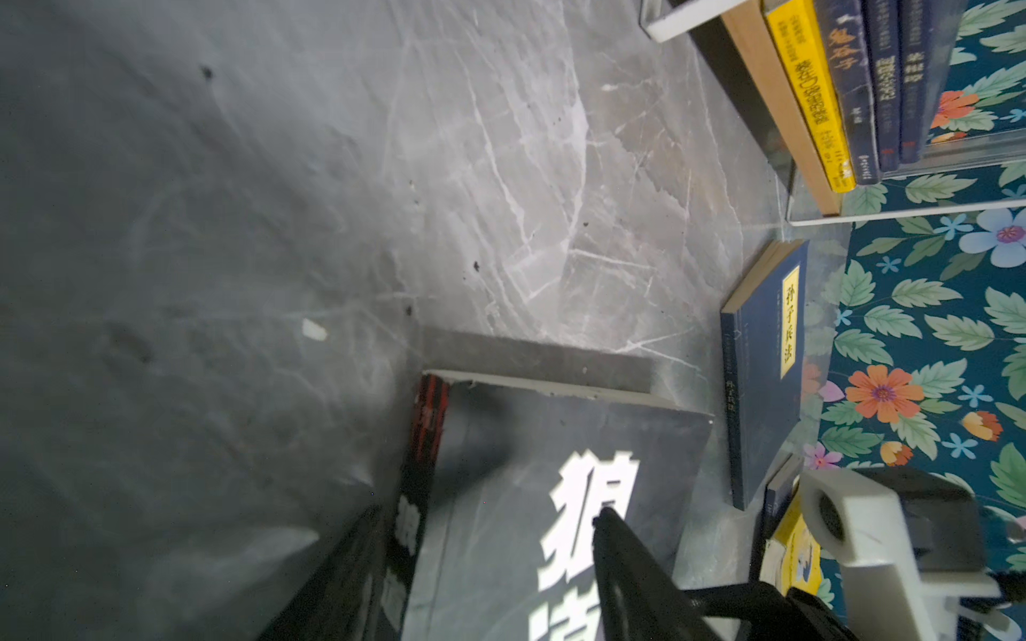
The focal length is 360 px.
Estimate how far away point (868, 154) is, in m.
0.227
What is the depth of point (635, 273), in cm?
16.9
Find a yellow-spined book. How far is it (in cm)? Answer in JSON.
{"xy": [817, 83], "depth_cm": 17.1}
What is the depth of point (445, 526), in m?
0.092
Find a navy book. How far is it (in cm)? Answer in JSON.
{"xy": [760, 314], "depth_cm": 27.1}
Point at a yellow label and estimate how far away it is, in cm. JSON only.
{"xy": [789, 290], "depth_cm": 30.1}
